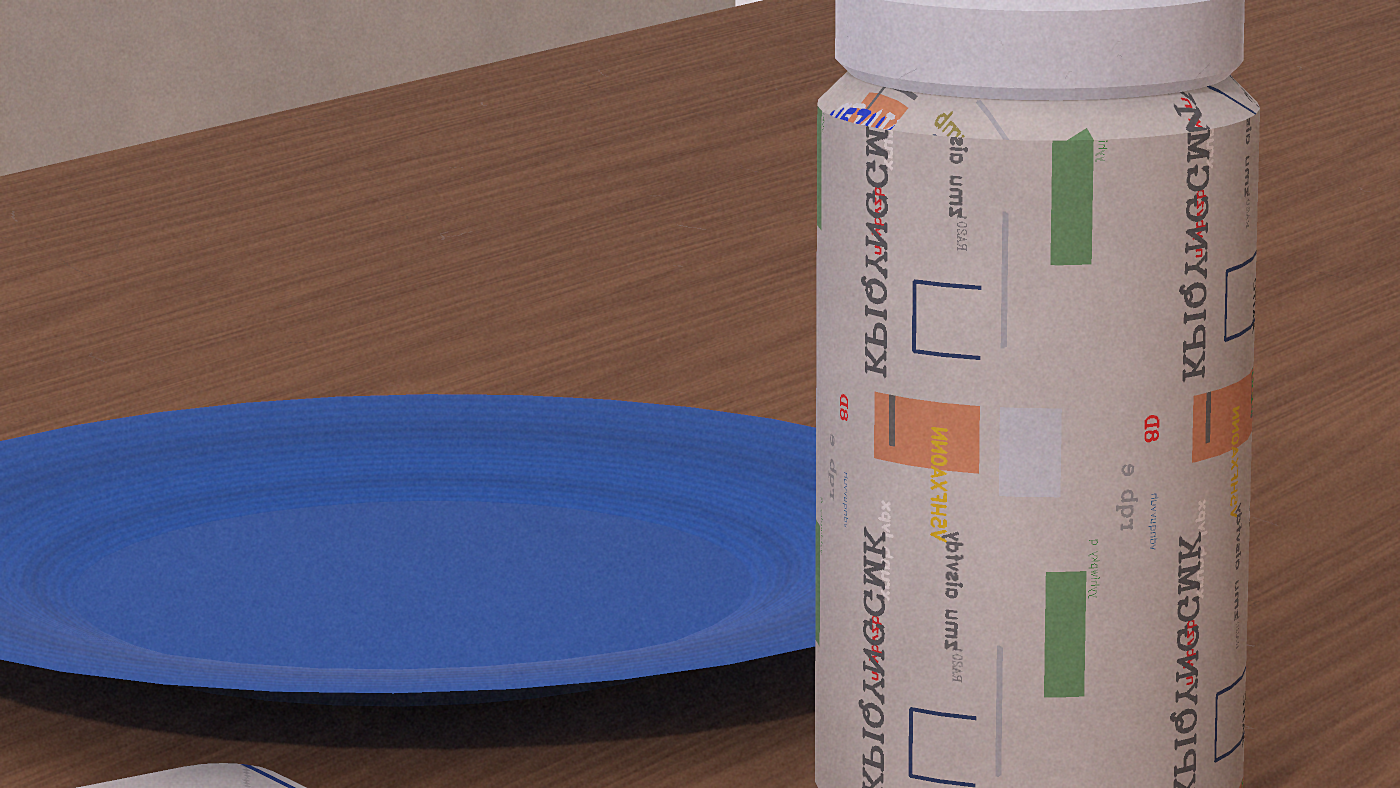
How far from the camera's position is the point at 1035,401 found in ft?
2.160

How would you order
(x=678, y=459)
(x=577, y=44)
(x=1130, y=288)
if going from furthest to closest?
1. (x=577, y=44)
2. (x=678, y=459)
3. (x=1130, y=288)

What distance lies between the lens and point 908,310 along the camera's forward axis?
0.662m

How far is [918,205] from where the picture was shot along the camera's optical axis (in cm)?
65.8

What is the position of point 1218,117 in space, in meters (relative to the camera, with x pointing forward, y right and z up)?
(0.662, 0.074, 0.040)

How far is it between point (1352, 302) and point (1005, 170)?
44.9 cm

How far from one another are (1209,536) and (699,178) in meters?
0.588

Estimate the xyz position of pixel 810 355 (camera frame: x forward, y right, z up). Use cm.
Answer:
(103.1, 2.5, 0.9)

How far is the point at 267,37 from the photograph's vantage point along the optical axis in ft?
5.088

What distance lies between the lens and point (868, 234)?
0.666 m

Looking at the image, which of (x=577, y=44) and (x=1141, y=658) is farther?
(x=577, y=44)

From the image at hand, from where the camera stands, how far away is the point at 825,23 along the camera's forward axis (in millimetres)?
1541

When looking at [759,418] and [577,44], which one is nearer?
[759,418]

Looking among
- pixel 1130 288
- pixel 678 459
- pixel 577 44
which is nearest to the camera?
pixel 1130 288

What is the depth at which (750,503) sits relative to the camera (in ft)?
2.801

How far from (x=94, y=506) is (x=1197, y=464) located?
0.260m

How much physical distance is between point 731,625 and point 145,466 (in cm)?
15.0

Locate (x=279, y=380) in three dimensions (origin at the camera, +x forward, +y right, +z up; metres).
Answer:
(1.007, -0.092, 0.003)

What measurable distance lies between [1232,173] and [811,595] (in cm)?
14.8

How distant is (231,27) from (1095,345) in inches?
35.77

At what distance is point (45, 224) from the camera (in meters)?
1.188

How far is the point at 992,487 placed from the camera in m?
0.662
